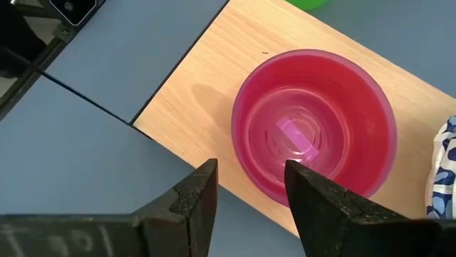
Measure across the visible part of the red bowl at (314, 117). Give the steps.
Real span ≈ 12.0 cm
Edges: (231, 133), (393, 117)
Apparent span = sqrt((393 - 231)^2 + (133 - 117)^2) = 163 px
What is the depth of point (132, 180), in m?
0.245
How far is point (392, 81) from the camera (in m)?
0.238
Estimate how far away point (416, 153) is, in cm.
22.5
